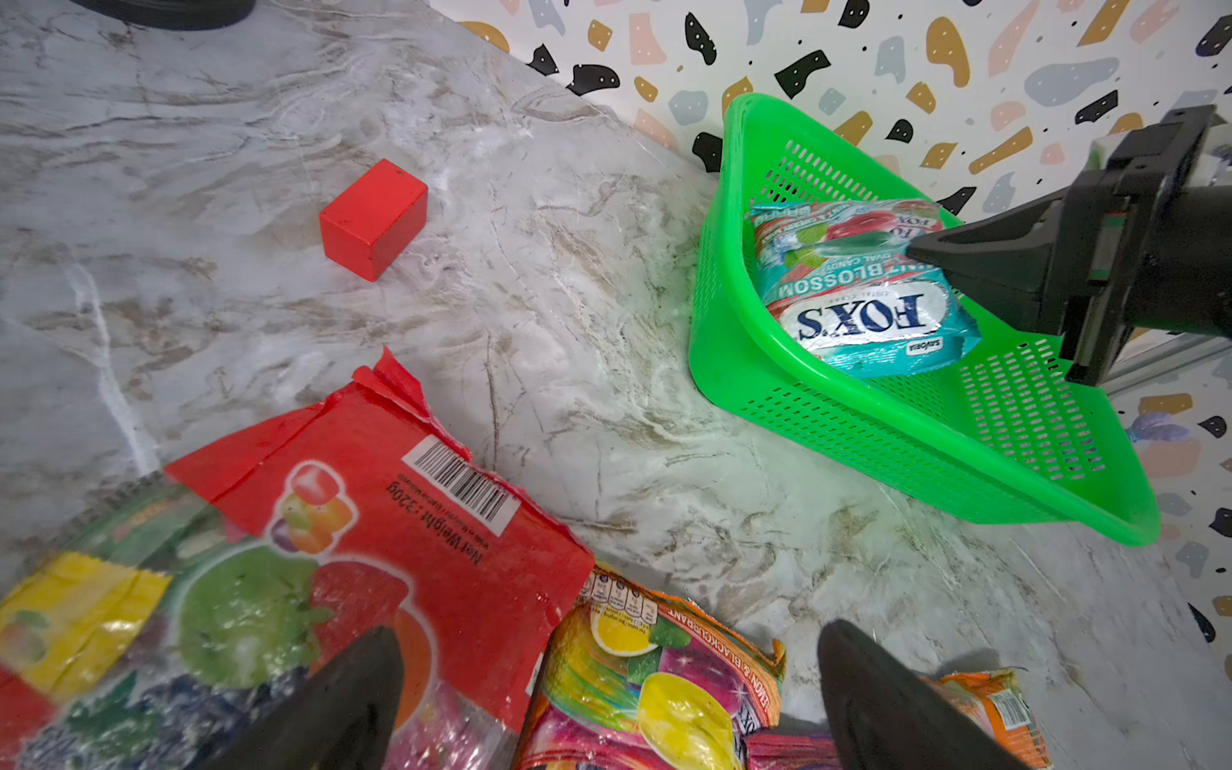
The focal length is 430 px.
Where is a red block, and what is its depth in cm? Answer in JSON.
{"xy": [374, 217], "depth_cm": 22.6}
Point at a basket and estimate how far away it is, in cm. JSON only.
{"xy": [998, 461], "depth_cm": 24.8}
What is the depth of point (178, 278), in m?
0.201
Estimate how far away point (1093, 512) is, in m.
0.264
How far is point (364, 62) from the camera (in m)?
0.312
